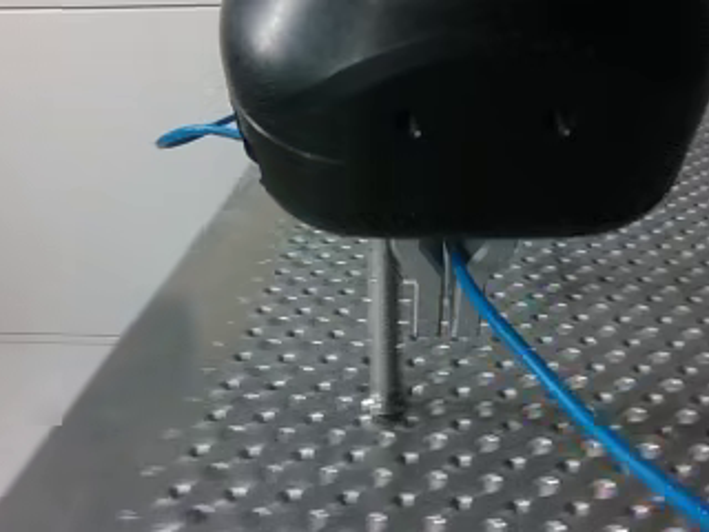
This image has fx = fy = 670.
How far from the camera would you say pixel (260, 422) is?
28 cm.
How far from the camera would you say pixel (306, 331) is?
33 cm.
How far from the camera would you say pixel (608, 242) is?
40 cm.
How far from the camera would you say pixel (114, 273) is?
138 cm.
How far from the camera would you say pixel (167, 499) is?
24 cm.
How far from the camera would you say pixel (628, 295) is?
34 cm.
